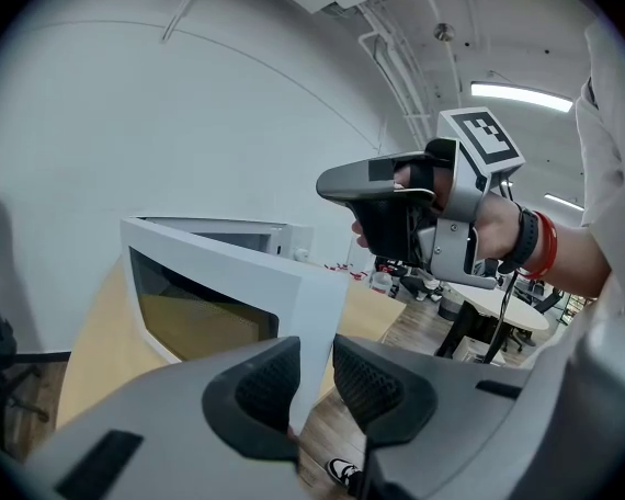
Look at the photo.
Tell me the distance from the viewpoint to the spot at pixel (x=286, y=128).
1235 millimetres

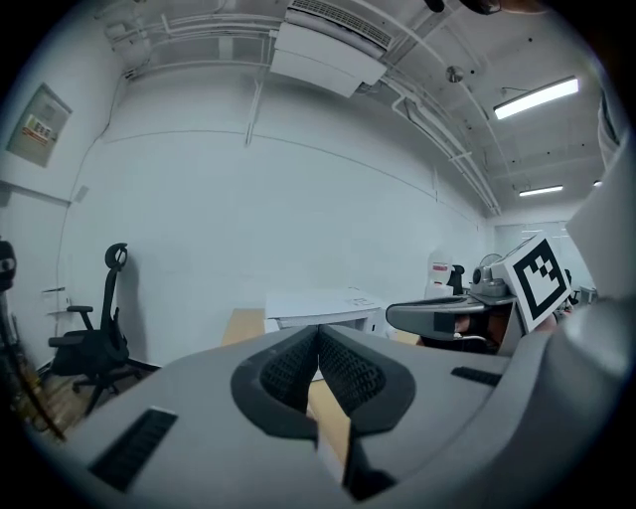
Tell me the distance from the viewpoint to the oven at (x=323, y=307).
444 millimetres

